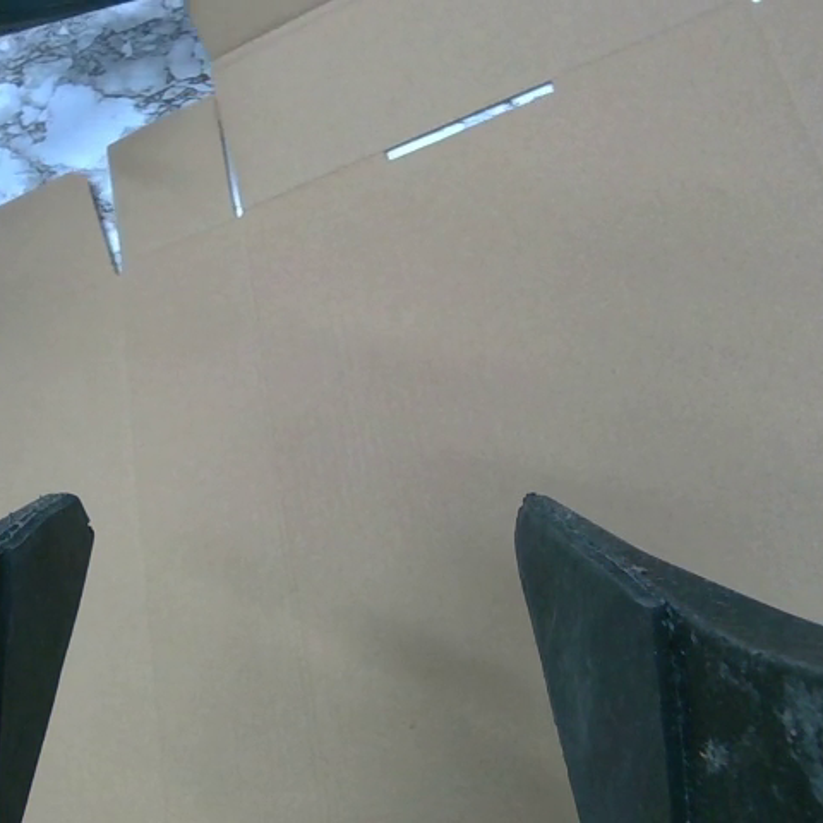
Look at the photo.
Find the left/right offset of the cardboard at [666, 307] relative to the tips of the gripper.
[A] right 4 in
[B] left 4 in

A

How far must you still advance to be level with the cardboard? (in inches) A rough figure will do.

3 in

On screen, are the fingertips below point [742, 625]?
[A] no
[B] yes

A

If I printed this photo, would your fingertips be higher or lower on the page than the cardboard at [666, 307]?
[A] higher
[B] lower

B

